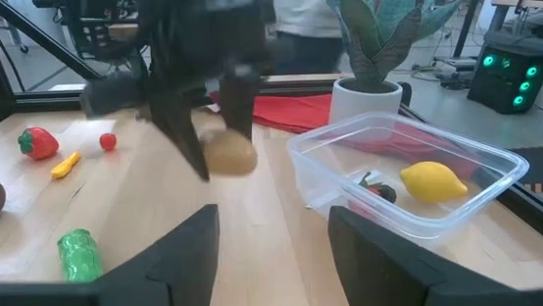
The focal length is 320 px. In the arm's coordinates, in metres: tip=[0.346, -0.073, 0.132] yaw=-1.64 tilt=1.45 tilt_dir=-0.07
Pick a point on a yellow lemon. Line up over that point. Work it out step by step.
Yellow lemon: at (432, 181)
Spot straight below the gripper: below the picture
Error right in the picture ~ 0.187 m
Error up in the picture ~ 0.200 m
Picture right, in the arm's axes = (cos(yaw), sin(yaw)) = (cos(-1.64), sin(-1.64)) = (-0.069, -0.998)
Picture up, in the arm's axes = (-sin(yaw), cos(yaw)) = (0.998, -0.069)
Move = error right * picture right + error up * picture up = 0.187 * (-0.069, -0.998) + 0.200 * (0.998, -0.069) = (0.187, -0.200) m
Target = tip + move = (0.346, -0.073) + (0.187, -0.200) = (0.533, -0.273) m
Length of the move = sqrt(0.187**2 + (-0.200)**2) = 0.274 m
Already lined up (within 0.02 m)? 0.274 >= 0.02, so no
